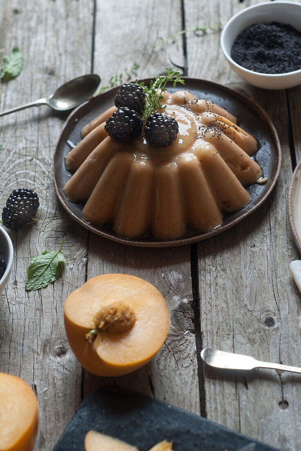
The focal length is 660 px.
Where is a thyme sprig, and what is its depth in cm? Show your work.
Position in the image: (185, 31)
Endpoints: (153, 44), (223, 25)
Span in the image = √((223 - 153)² + (44 - 25)²) = 73 px
Actual span ≈ 7.2 cm
Distance from the camera = focal length · actual span / span in the image = 660 · 7.2 / 73 = 65.1 cm
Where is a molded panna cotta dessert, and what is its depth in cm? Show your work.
Position in the image: (165, 171)
Endpoints: (64, 189), (255, 150)
Span in the image = √((255 - 64)² + (189 - 150)²) = 195 px
Actual span ≈ 15.0 cm
Distance from the camera = focal length · actual span / span in the image = 660 · 15.0 / 195 = 50.8 cm
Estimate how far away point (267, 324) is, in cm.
46.4
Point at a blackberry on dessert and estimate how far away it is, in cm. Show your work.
Position in the image: (124, 125)
Endpoints: (105, 130), (141, 120)
Span in the image = √((141 - 105)² + (130 - 120)²) = 37 px
Actual span ≈ 2.7 cm
Distance from the camera = focal length · actual span / span in the image = 660 · 2.7 / 37 = 48.2 cm
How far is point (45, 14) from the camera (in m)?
0.701
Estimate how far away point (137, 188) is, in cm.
49.3
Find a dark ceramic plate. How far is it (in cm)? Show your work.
Position in the image: (201, 91)
Endpoints: (55, 171), (278, 142)
Span in the image = √((278 - 55)² + (171 - 142)²) = 225 px
Actual span ≈ 18.9 cm
Distance from the camera = focal length · actual span / span in the image = 660 · 18.9 / 225 = 55.4 cm
